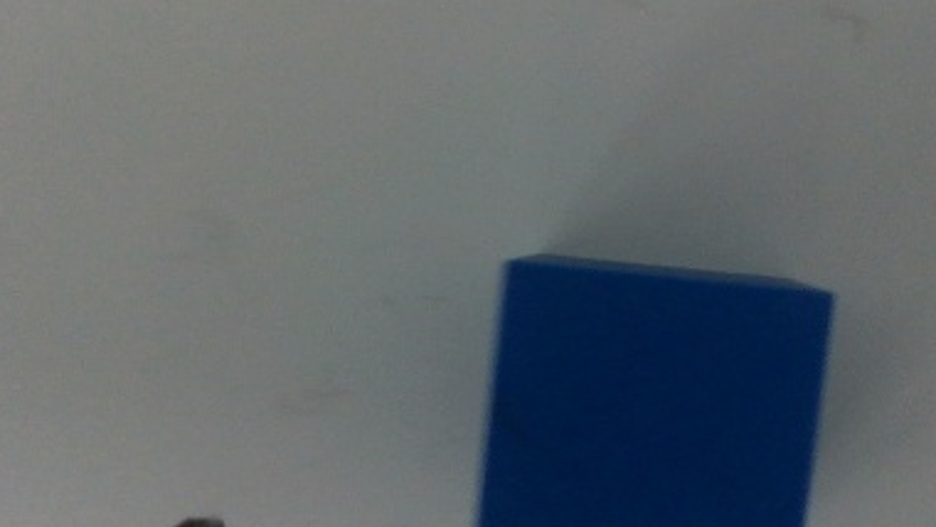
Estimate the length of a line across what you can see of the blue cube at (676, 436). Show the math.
Actual size ≈ 4.7 cm
Endpoints: (489, 413), (814, 453)
Apparent size = √((814 - 489)² + (453 - 413)²) = 327 px
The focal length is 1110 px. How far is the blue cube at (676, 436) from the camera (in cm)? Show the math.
Depth = focal length × actual size / apparent size = 1110 × 4.7 / 327 = 16.0 cm
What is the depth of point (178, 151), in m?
0.220
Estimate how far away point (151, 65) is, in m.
0.220
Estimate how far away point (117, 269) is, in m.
0.223
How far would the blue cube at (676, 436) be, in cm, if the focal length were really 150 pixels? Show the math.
Depth = focal length × actual size / apparent size = 150 × 4.7 / 327 = 2.2 cm
